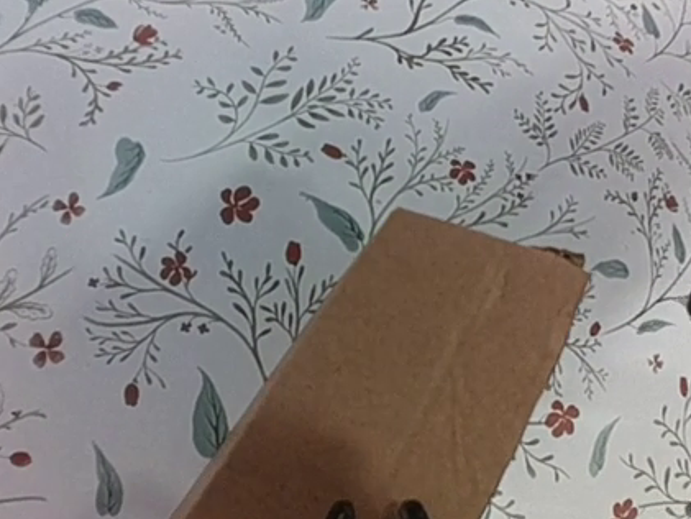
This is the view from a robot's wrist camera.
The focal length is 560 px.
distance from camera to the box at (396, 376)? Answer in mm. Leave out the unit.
107

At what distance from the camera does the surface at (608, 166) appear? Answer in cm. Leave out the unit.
28.4

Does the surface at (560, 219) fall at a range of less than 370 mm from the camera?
yep

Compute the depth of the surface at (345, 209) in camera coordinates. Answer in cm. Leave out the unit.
23.3

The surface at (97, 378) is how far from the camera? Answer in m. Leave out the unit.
0.188

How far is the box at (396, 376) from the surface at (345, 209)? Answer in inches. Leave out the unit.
5.3

